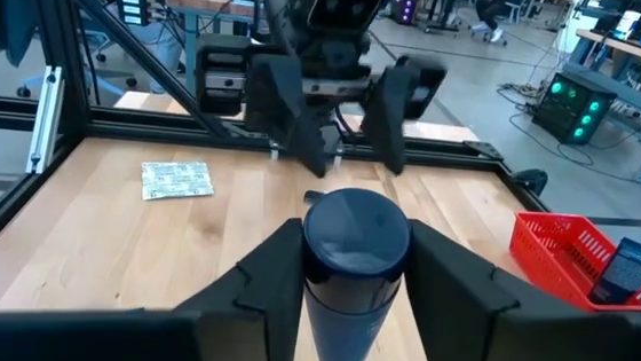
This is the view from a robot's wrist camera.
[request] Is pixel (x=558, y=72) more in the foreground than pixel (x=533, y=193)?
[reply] No.
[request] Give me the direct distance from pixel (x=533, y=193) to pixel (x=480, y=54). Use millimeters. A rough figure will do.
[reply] 5278
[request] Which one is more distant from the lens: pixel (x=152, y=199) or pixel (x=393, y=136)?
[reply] pixel (x=152, y=199)
